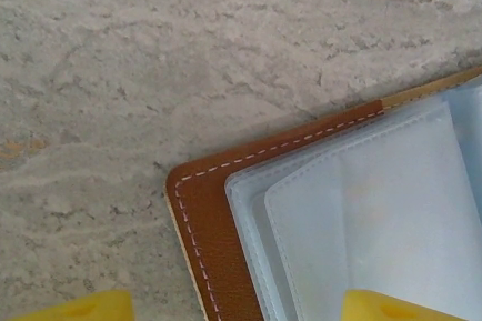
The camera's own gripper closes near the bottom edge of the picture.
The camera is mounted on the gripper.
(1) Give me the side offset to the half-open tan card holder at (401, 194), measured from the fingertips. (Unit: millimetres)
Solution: right by 40
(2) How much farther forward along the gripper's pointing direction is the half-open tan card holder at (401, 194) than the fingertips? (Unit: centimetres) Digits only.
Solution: 2
